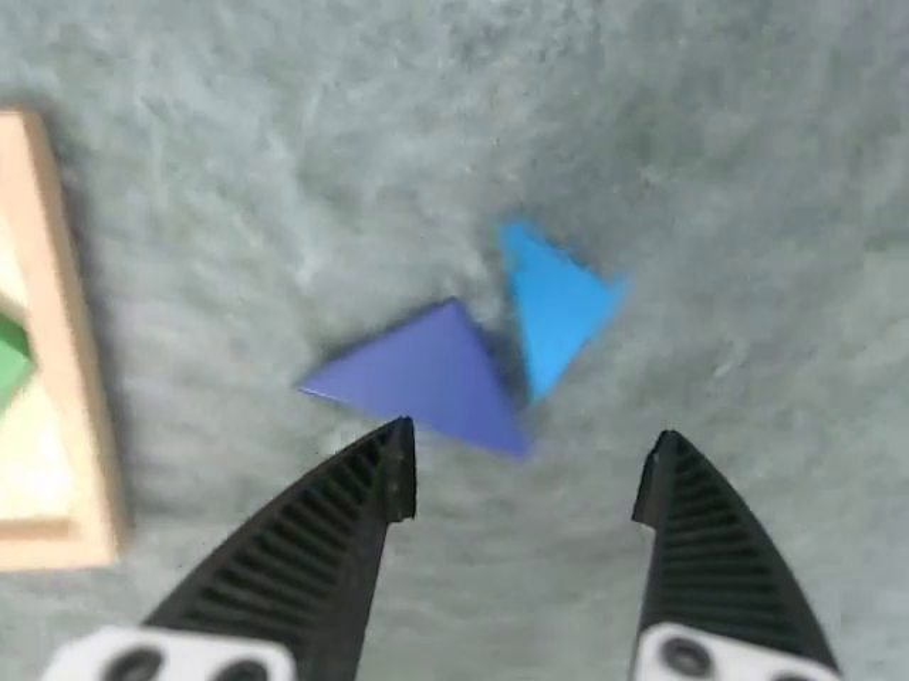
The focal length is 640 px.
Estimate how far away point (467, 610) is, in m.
0.201
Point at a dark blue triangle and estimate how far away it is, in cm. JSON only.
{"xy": [428, 378], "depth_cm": 16.9}
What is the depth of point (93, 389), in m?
0.172
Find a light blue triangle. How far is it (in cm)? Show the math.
Pixel: (557, 304)
Endpoints: (516, 312), (622, 292)
Apparent size = sqrt((622 - 516)**2 + (312 - 292)**2) = 108 px
Physical size ~ 2.9 cm
Depth = focal length * physical size / apparent size = 640 * 2.9 / 108 = 17.2 cm
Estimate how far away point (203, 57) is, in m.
0.152
